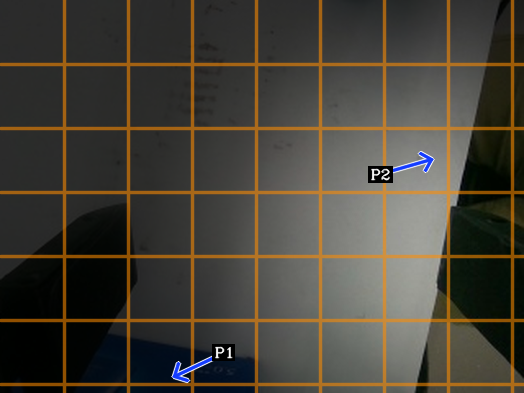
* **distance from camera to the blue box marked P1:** 27.0cm
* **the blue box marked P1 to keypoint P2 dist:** 27.7cm
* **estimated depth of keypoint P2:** 31.2cm
